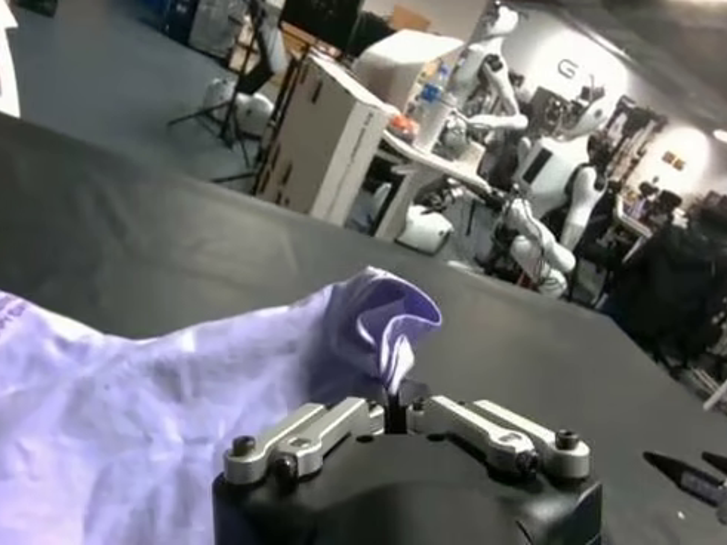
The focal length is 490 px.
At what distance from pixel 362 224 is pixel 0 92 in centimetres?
211.2

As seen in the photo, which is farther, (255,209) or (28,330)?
(255,209)

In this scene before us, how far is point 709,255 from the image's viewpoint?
2.601 m

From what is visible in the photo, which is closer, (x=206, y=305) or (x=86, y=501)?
(x=86, y=501)

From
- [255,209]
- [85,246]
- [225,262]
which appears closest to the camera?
[85,246]

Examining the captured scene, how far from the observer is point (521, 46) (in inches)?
242.24

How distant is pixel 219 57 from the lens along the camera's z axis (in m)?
5.463

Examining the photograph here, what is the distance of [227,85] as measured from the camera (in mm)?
3651

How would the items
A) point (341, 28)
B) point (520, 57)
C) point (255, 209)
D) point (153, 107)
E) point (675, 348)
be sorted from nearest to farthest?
point (255, 209), point (341, 28), point (675, 348), point (153, 107), point (520, 57)

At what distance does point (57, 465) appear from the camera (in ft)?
0.760

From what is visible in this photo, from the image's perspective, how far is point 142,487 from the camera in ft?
0.849

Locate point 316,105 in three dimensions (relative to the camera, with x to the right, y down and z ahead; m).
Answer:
(-0.149, -0.527, 1.543)

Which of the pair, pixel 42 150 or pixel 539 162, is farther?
pixel 539 162

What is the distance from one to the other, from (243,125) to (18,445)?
141.21 inches

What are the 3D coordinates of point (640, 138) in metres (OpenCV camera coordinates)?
(1.336, -0.645, 2.309)

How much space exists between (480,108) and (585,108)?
1044mm

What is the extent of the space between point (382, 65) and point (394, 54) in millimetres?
87

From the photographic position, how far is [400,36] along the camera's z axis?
285.9cm

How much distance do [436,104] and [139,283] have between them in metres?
1.236

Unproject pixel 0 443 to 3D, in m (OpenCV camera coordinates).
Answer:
(-0.169, 0.080, 0.227)

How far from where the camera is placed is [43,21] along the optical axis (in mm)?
3744

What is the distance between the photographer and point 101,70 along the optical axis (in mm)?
3411

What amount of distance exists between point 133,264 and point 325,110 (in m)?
1.167
